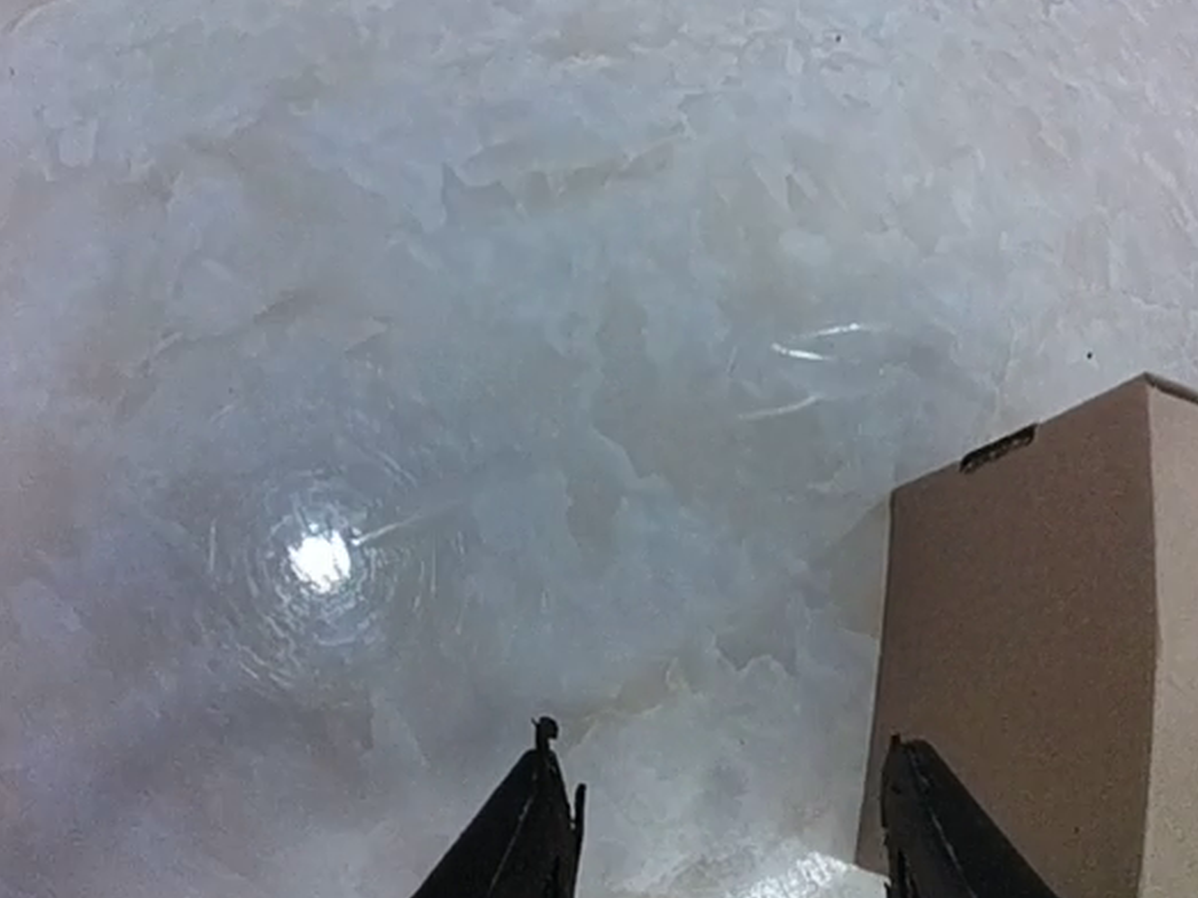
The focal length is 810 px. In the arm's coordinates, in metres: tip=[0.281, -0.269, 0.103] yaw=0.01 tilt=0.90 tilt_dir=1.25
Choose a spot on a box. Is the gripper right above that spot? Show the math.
Box: pixel (1098, 617)
Where the gripper would land: (573, 736)
Error right in the picture ≈ 0.082 m
Error up in the picture ≈ 0.020 m
Picture right, in the arm's axes = (cos(yaw), sin(yaw)) = (cos(0.01), sin(0.01)) = (1.000, 0.010)
Picture up, in the arm's axes = (-sin(yaw), cos(yaw)) = (-0.010, 1.000)
Move = error right · picture right + error up · picture up = 0.082 · (1.000, 0.010) + 0.020 · (-0.010, 1.000) = (0.082, 0.021) m
Goal = tip + move = (0.281, -0.269) + (0.082, 0.021) = (0.363, -0.248) m
Length of the move = √(0.082² + 0.021²) = 0.085 m
Lined up (within 0.02 m)? 0.085 ≥ 0.02, so no
